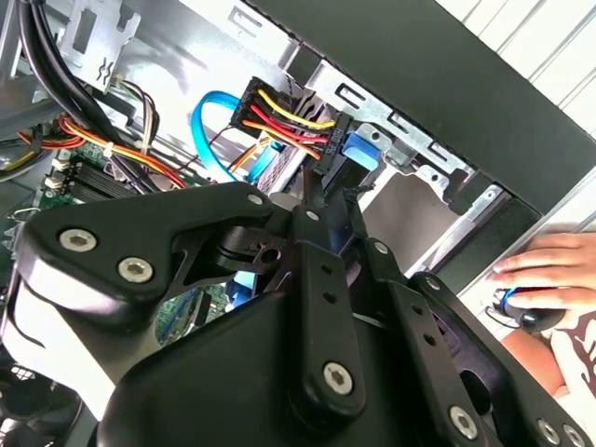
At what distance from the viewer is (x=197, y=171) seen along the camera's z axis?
0.335 m

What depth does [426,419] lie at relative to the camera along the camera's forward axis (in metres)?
0.066

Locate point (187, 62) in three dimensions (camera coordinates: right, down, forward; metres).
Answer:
(-0.087, -0.127, 0.293)

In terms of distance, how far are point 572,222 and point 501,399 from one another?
362mm

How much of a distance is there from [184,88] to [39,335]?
0.269m

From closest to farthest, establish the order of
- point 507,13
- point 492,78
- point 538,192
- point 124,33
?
1. point 492,78
2. point 538,192
3. point 124,33
4. point 507,13

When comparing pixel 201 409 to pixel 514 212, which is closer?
pixel 201 409

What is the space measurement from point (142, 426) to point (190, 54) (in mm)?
295

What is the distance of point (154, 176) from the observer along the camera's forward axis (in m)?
0.286

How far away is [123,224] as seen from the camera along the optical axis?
0.077 m

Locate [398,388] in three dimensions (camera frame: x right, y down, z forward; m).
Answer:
(0.021, 0.035, 0.076)

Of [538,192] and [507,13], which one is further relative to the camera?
[507,13]

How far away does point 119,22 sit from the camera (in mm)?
226

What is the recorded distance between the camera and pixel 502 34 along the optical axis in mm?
281

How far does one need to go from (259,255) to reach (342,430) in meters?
0.060

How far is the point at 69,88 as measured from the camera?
0.194m

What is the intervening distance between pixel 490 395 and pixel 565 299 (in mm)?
315

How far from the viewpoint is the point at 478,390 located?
0.312 ft

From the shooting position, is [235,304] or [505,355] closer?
[505,355]

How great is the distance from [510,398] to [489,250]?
10.3cm

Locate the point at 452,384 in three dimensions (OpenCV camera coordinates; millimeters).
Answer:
(31, 33, 73)

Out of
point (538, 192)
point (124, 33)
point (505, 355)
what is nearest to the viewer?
point (505, 355)

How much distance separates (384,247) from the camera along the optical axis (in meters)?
0.128
